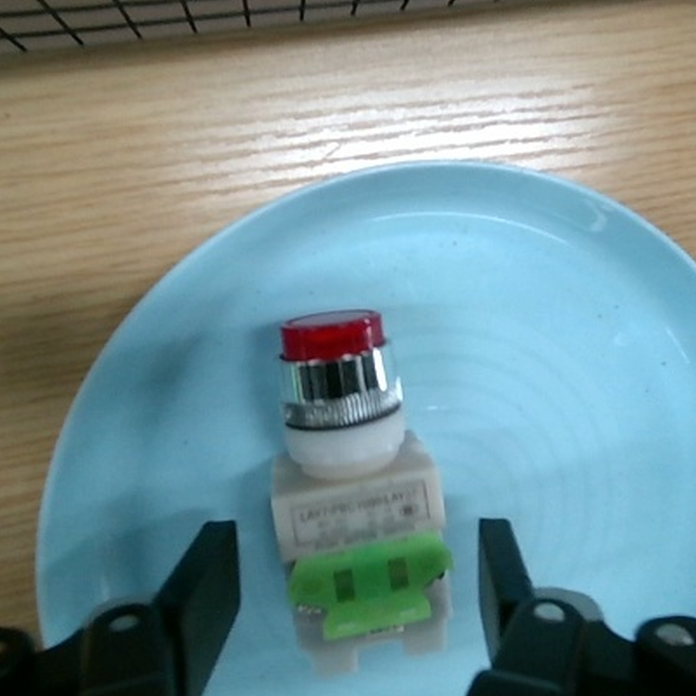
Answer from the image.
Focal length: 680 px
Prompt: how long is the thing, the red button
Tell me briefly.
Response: I'd say 2.4 cm.

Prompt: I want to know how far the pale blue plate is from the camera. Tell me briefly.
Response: I'd estimate 18.5 cm.

